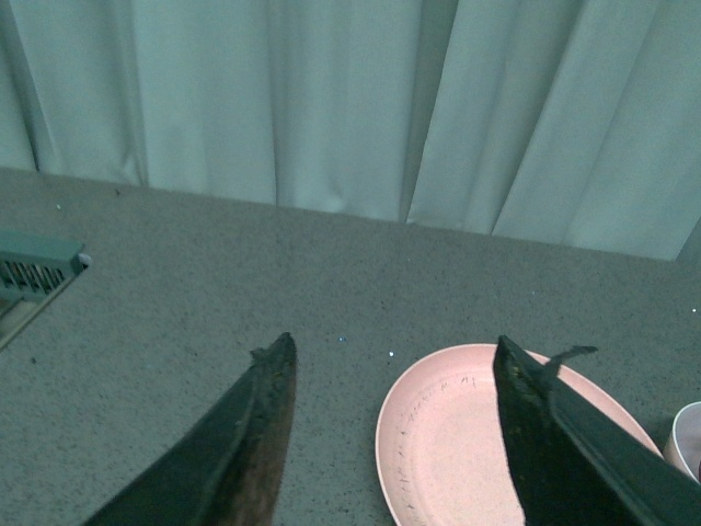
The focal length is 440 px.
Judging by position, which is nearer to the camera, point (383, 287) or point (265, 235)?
point (383, 287)

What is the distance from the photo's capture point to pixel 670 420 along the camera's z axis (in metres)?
0.405

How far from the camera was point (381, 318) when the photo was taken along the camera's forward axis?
19.04 inches

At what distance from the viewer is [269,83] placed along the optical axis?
562mm

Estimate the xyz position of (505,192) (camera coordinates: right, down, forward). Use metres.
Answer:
(0.216, -0.107, 0.604)

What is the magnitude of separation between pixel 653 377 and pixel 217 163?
60.5 cm

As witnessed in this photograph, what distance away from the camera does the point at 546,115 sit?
51.9 centimetres

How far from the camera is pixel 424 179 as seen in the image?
0.598 m

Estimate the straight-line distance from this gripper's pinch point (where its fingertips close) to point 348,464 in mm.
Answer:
279

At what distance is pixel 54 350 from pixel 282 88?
1.315 feet

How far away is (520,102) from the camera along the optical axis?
0.534 metres

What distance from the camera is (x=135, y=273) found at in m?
0.514

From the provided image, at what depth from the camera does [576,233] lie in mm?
625

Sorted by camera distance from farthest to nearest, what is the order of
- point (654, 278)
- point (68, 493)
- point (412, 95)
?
point (654, 278) → point (412, 95) → point (68, 493)

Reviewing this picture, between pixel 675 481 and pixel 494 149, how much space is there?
0.563 meters

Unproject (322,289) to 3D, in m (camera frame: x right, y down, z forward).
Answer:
(-0.032, 0.024, 0.514)

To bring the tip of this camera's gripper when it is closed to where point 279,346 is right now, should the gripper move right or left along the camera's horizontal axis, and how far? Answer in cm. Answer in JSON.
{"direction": "left", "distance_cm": 2.5}

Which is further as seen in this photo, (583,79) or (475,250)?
(475,250)

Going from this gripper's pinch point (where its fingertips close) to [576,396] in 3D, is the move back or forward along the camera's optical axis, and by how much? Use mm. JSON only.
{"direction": "back", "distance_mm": 25}

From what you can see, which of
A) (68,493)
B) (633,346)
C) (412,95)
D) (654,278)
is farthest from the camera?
(654,278)

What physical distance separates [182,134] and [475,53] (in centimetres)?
40.6

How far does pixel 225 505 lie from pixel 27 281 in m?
0.618

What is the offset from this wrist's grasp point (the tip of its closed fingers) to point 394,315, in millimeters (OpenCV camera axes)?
(40, 33, 388)

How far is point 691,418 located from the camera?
14.26 inches

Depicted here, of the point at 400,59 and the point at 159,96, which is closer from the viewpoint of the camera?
the point at 400,59

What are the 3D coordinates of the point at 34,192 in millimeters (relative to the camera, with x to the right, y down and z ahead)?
(-468, -114, 643)

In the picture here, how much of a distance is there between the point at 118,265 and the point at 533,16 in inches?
21.92
